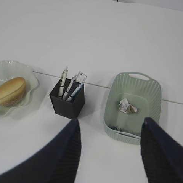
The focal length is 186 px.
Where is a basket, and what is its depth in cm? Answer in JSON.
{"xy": [115, 114], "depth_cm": 60.8}
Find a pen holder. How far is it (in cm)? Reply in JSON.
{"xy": [67, 100], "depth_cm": 54.8}
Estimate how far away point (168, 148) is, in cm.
8.2
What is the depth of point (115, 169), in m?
0.514
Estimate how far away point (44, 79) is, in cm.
68.0
